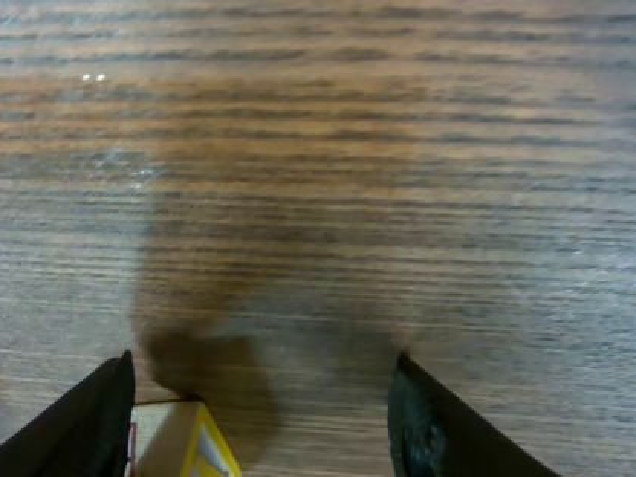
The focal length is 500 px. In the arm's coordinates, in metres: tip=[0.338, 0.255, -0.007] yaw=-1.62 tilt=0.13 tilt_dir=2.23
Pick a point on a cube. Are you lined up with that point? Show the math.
Cube: pixel (176, 441)
Spot straight below the gripper: (262, 364)
Offset right in the picture: about -0.015 m
Offset up in the picture: about -0.013 m
Picture right, in the arm's axes = (cos(yaw), sin(yaw)) = (cos(-1.62), sin(-1.62)) = (-0.049, -0.999)
Picture up, in the arm's axes = (-sin(yaw), cos(yaw)) = (0.999, -0.049)
Move = offset right * picture right + offset up * picture up = -0.015 * (-0.049, -0.999) + (-0.013) * (0.999, -0.049) = (-0.012, 0.016) m
Goal = tip + move = (0.338, 0.255) + (-0.012, 0.016) = (0.326, 0.271) m
Length of the move = sqrt((-0.012)^2 + 0.016^2) = 0.02000 m
Lined up (within 0.02 m)? 0.02000 >= 0.02, so no
